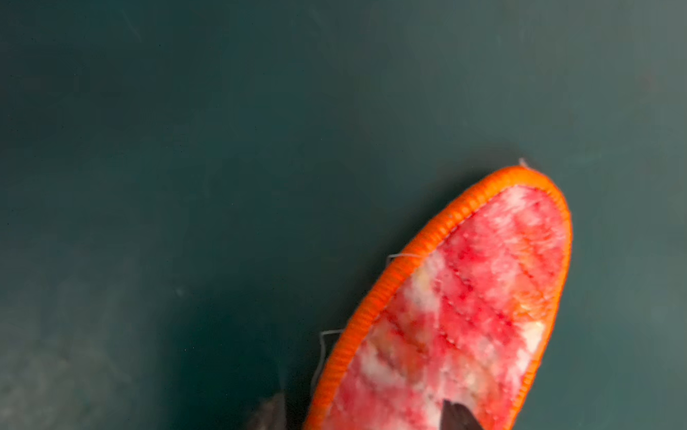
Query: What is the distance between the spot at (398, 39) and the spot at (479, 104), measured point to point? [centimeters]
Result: about 3 centimeters
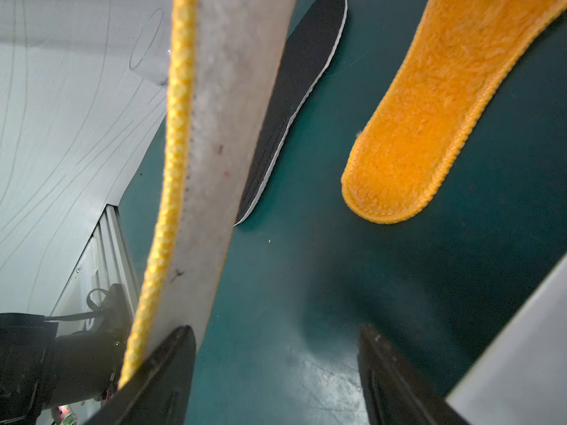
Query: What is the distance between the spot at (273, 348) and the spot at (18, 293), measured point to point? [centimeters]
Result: about 67 centimeters
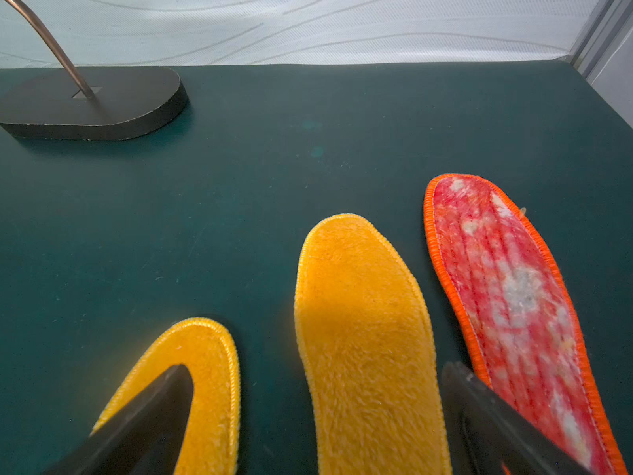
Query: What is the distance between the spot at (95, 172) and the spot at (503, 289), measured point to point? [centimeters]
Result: about 36 centimeters
